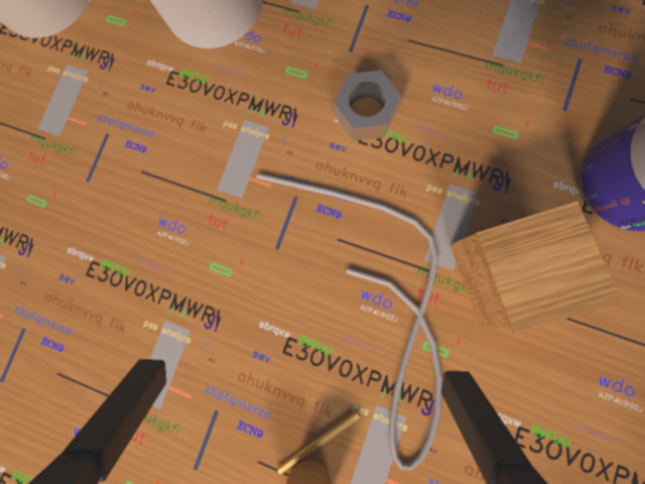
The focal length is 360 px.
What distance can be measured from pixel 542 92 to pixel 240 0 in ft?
0.72

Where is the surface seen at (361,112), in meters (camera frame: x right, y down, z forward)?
(0.028, -0.093, 0.258)

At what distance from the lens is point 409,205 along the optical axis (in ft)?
0.81

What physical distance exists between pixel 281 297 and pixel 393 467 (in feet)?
0.42

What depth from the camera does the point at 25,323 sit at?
0.26 meters

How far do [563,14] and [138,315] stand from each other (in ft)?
1.21

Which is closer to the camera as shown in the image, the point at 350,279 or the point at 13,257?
the point at 350,279

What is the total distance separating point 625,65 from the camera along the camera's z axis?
0.24 m

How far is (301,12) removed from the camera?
27.2 centimetres

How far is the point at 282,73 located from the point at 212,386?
229 millimetres

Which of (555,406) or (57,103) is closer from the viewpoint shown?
(555,406)

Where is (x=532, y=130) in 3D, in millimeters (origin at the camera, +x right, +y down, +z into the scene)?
(144, -76, 245)

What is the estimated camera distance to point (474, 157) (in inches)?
9.70

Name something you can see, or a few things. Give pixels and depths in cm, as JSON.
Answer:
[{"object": "cube", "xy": [534, 270], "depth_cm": 18.2}, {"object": "nut", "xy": [366, 89], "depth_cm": 24.8}]

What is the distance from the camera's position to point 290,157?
258mm

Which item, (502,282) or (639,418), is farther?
(639,418)

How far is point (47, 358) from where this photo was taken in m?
0.26

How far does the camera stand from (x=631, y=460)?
21.5 centimetres
